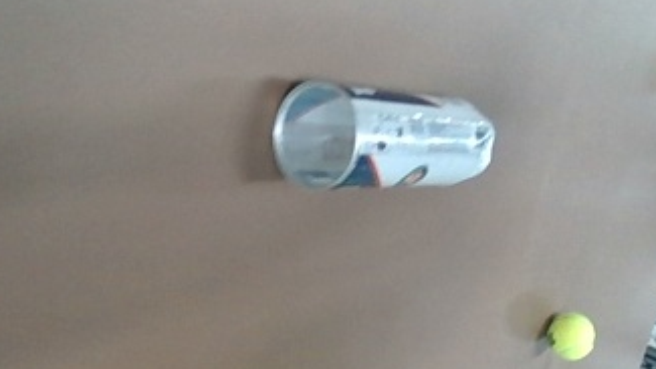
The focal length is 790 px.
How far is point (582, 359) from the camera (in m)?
1.345
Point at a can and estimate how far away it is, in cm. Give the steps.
Pixel: (342, 136)
Endpoints: (383, 91), (383, 186)
Apparent span = 186 − 91 = 95 px
Actual span ≈ 6.8 cm
Distance from the camera = focal length × actual span ÷ apparent span = 790 × 6.8 ÷ 95 = 56.5 cm
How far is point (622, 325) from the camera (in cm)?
145.4
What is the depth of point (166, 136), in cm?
49.3
